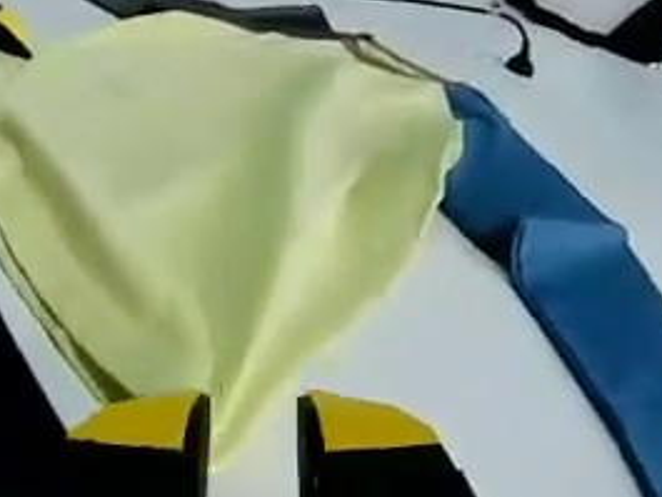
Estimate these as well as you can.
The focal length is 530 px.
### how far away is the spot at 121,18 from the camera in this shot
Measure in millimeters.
The depth is 465 millimeters.

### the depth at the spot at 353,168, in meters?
It's about 0.311 meters away.

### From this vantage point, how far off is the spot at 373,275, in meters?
Roughly 0.240 meters.

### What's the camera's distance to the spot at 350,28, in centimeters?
I'd say 57.7 centimeters.

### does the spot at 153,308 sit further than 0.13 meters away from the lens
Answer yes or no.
yes

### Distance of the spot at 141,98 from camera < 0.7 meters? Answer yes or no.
yes

